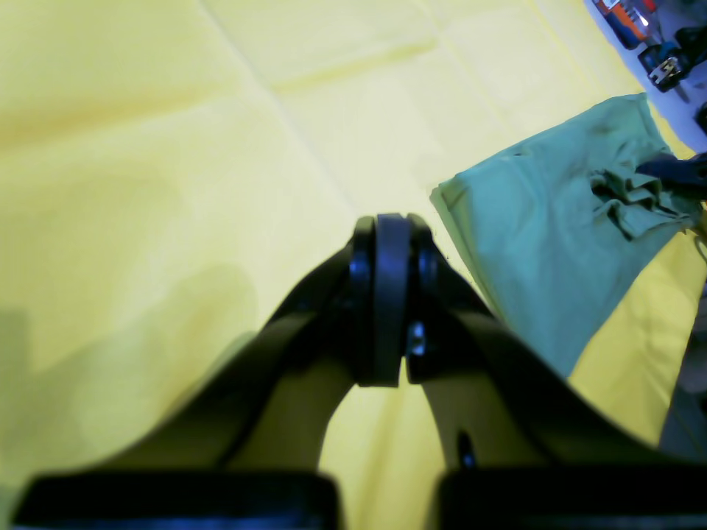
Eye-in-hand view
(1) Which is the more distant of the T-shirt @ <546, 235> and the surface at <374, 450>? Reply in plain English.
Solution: The T-shirt @ <546, 235>, by depth.
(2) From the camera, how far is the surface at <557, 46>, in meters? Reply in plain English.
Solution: Its depth is about 0.483 meters.
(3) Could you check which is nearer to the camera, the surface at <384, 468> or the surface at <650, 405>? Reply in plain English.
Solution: That's the surface at <384, 468>.
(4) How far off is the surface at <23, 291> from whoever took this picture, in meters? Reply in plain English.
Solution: The surface at <23, 291> sits about 0.164 meters away.
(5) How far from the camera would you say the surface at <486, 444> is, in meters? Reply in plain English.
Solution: It's roughly 0.066 meters from the lens.
